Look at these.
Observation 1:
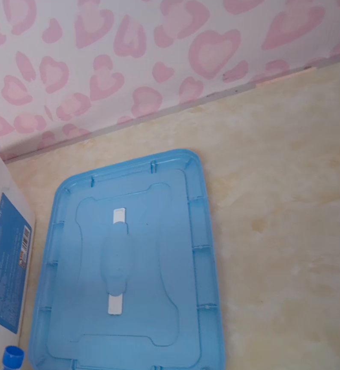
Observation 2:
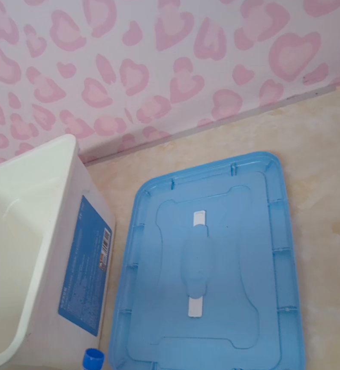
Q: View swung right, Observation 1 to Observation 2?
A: no
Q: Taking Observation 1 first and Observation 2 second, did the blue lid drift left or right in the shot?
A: right
